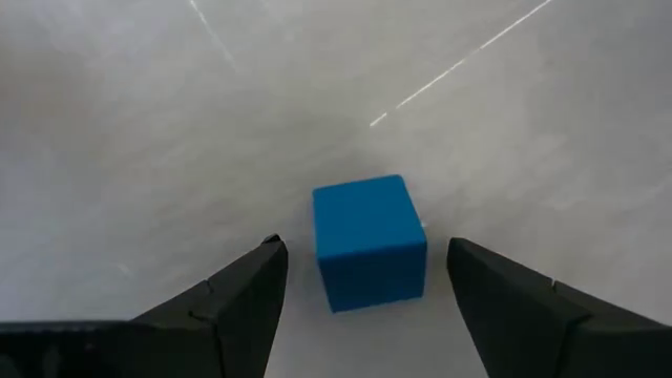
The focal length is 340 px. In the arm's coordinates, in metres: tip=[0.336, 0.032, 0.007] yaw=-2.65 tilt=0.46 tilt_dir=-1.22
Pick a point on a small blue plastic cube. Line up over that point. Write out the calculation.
Small blue plastic cube: pixel (369, 242)
Where the gripper would land: (370, 251)
Error right in the image: about -0.003 m
Error up in the image: about 0.004 m
Image right, in the arm's axes = (cos(yaw), sin(yaw)) = (cos(-2.65), sin(-2.65)) = (-0.882, -0.472)
Image up, in the arm's axes = (-sin(yaw), cos(yaw)) = (0.472, -0.882)
Move = error right * image right + error up * image up = -0.003 * (-0.882, -0.472) + 0.004 * (0.472, -0.882) = (0.005, -0.002) m
New position = tip + move = (0.336, 0.032) + (0.005, -0.002) = (0.341, 0.030) m
Length of the move = sqrt(0.005^2 + (-0.002)^2) = 0.005 m
Already lined up (within 0.02 m)? 0.005 < 0.02, so yes
